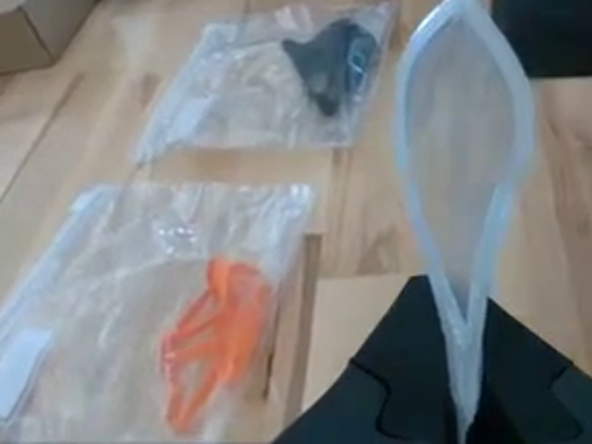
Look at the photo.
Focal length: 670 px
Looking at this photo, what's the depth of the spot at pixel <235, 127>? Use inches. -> 17.1
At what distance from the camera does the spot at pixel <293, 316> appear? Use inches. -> 12.7
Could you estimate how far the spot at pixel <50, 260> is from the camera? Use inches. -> 15.6
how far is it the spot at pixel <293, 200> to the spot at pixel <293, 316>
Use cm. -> 7.7
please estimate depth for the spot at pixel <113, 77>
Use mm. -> 526
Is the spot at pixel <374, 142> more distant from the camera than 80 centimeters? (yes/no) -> No.
